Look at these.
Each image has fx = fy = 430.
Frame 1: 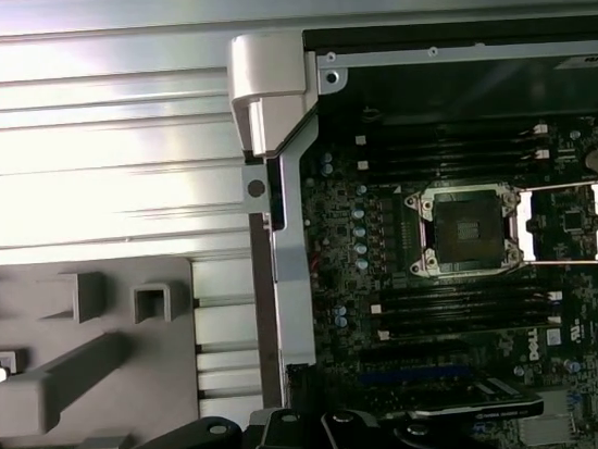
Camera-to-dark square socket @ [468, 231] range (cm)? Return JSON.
{"result_cm": 36.2}
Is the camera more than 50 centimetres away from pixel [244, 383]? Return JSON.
{"result": false}
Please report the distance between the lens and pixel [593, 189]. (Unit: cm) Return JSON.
{"result_cm": 32.7}
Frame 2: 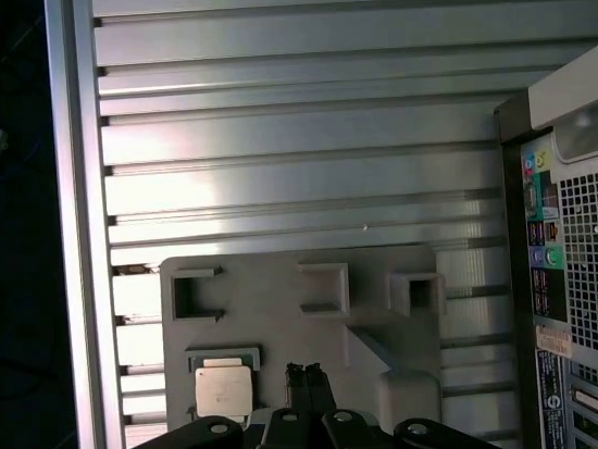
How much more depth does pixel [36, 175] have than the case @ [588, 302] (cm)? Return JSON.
{"result_cm": 85.2}
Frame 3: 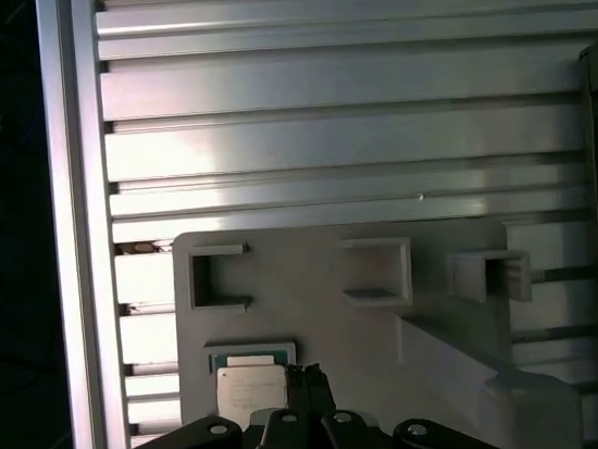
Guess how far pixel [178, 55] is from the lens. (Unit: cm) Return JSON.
{"result_cm": 28.2}
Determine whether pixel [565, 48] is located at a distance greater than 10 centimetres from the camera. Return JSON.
{"result": true}
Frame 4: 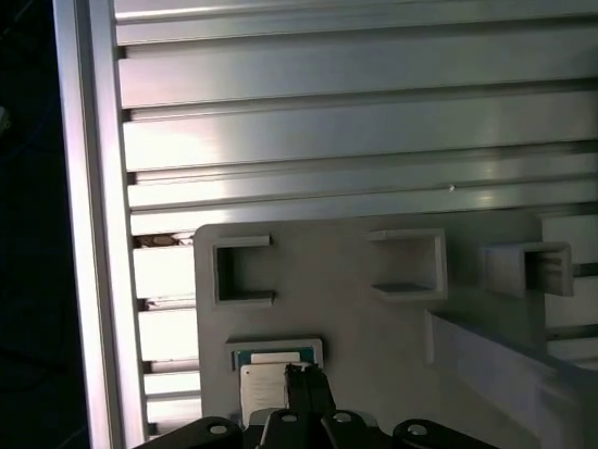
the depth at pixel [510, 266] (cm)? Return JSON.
{"result_cm": 24.0}
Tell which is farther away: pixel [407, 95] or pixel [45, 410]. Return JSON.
{"result": "pixel [45, 410]"}
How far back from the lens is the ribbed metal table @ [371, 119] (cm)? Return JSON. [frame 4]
{"result_cm": 27.6}
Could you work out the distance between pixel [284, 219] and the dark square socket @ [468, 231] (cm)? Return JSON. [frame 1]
{"result_cm": 20.6}
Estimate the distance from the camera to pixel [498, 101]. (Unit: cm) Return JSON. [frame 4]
{"result_cm": 28.1}
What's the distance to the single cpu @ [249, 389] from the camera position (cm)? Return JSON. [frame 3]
{"result_cm": 25.7}
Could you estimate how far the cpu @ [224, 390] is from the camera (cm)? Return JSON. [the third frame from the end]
{"result_cm": 31.4}
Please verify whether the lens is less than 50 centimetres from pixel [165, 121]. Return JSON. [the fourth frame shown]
{"result": true}
